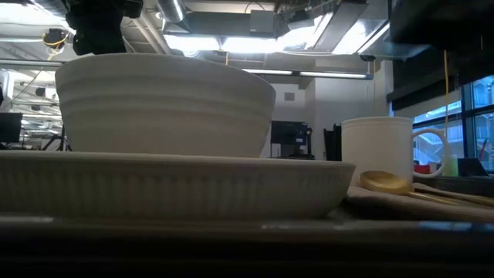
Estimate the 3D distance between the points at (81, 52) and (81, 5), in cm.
9.6
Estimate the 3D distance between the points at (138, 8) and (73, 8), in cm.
9.8
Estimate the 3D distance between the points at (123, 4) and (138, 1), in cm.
2.4
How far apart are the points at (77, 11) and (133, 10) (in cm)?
8.4
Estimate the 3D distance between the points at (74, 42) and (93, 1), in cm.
9.8
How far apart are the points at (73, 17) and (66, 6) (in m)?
0.015
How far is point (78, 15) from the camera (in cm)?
37.0
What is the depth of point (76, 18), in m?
0.367
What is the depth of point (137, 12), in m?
0.423
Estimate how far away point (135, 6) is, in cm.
40.7
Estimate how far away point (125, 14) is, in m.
0.419
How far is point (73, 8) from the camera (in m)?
0.344
